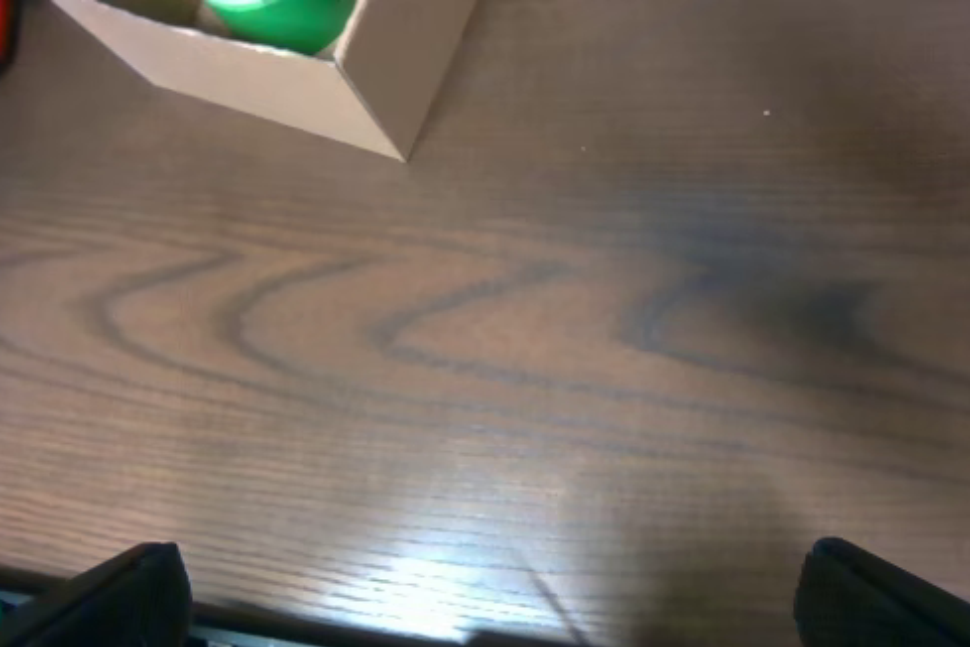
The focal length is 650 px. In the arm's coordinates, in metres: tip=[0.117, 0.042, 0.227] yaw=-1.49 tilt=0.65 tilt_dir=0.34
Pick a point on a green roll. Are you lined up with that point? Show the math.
Green roll: pixel (288, 28)
Spot straight below the gripper: (578, 515)
Error right in the image: about -0.156 m
Error up in the image: about 0.269 m
Image right, in the arm's axes = (cos(yaw), sin(yaw)) = (cos(-1.49), sin(-1.49)) = (0.081, -0.997)
Image up, in the arm's axes = (-sin(yaw), cos(yaw)) = (0.997, 0.081)
Move = error right * image right + error up * image up = -0.156 * (0.081, -0.997) + 0.269 * (0.997, 0.081) = (0.256, 0.177) m
Target = tip + move = (0.117, 0.042) + (0.256, 0.177) = (0.373, 0.219) m
Distance to move = sqrt(0.256^2 + 0.177^2) = 0.311 m
Lined up (within 0.02 m)? 0.311 >= 0.02, so no
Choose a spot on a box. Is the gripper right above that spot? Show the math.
Box: pixel (350, 96)
Spot straight below the gripper: (578, 515)
Error right in the image: about -0.101 m
Error up in the image: about 0.199 m
Image right, in the arm's axes = (cos(yaw), sin(yaw)) = (cos(-1.49), sin(-1.49)) = (0.081, -0.997)
Image up, in the arm's axes = (-sin(yaw), cos(yaw)) = (0.997, 0.081)
Move = error right * image right + error up * image up = -0.101 * (0.081, -0.997) + 0.199 * (0.997, 0.081) = (0.190, 0.117) m
Target = tip + move = (0.117, 0.042) + (0.190, 0.117) = (0.307, 0.159) m
Distance to move = sqrt(0.190^2 + 0.117^2) = 0.223 m
Lined up (within 0.02 m)? 0.223 >= 0.02, so no
